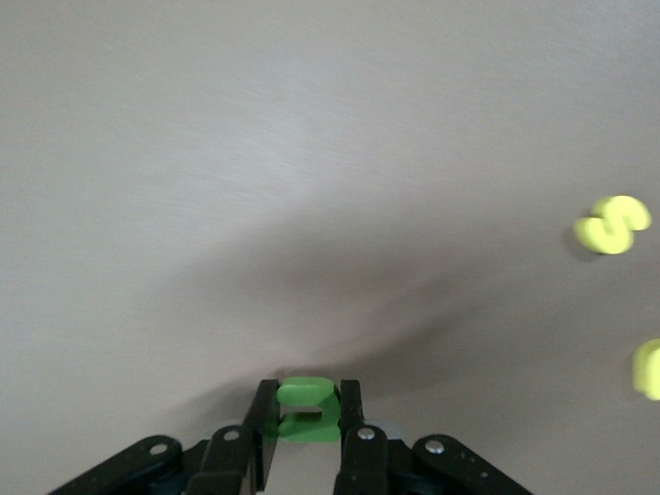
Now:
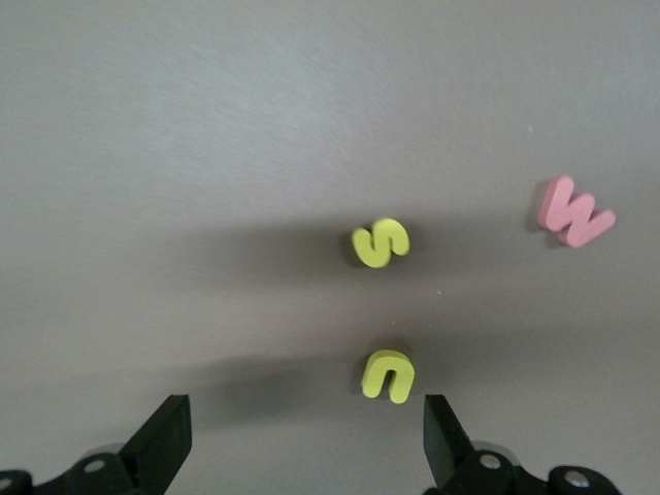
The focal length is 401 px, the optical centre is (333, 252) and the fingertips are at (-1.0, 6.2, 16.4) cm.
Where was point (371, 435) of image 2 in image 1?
out of view
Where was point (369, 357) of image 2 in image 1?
[635, 354]
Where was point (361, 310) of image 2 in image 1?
[609, 305]
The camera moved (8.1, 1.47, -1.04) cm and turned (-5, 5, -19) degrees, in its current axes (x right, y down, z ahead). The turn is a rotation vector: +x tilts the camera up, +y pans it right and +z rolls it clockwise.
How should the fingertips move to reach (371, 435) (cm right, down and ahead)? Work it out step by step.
Same point in image 1: out of view, so can't triangulate
Depth ≈ 21.2 cm
Right of the camera ≈ 2.1 cm
Down from the camera ≈ 9.8 cm
Offset = (right, down, depth) - fingertips = (2.1, 9.8, 21.2) - (-1.0, 6.2, 16.4) = (3.1, 3.6, 4.8) cm
Between the fingers? no
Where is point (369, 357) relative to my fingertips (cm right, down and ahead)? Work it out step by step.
Same point in image 1: (635, 354)
Lens distortion: small
Without the rotation = (635, 354) rotated by (5, -5, 19) degrees = (538, 393)
Parallax in x = 538 - 369 = 169 px
Pixels from centre = 538 - 333 = 205 px
Depth = (focal length * move right - pixels from centre * move ahead) / parallax = (401 * 8.1 - 205 * (-1.04)) / 169 = (3248.1 - (-213.2)) / 169 = 3461.3 / 169 = 20.5 cm
Right of the camera = (x - centre x) * depth / focal length = (369 - 333) * 20.5 / 401 = 1.8 cm
Down from the camera = (y - centre y) * depth / focal length = (357 - 252) * 20.5 / 401 = 5.4 cm
Offset = (right, down, depth) - fingertips = (1.8, 5.4, 20.5) - (-1.0, 6.2, 16.4) = (2.8, -0.8, 4.1) cm
Between the fingers? no
